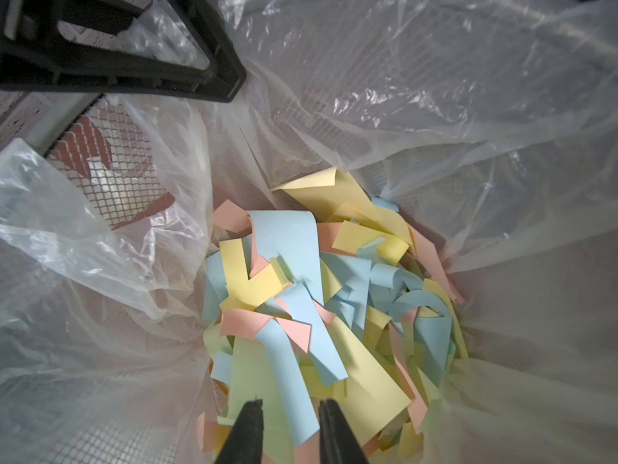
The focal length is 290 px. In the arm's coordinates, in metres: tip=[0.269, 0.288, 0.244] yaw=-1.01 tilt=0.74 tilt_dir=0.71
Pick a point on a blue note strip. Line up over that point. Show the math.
Blue note strip: pixel (288, 380)
Where the gripper would land: (313, 382)
Error right in the image ~ -0.013 m
Error up in the image ~ 0.002 m
Image right, in the arm's axes = (cos(yaw), sin(yaw)) = (cos(-1.01), sin(-1.01)) = (0.532, -0.847)
Image up, in the arm's axes = (-sin(yaw), cos(yaw)) = (0.847, 0.532)
Move = error right * image right + error up * image up = -0.013 * (0.532, -0.847) + 0.002 * (0.847, 0.532) = (-0.005, 0.012) m
New position = tip + move = (0.269, 0.288) + (-0.005, 0.012) = (0.264, 0.300) m
Length of the move = sqrt((-0.005)**2 + 0.012**2) = 0.013 m
Already lined up (within 0.02 m)? 0.013 < 0.02, so yes
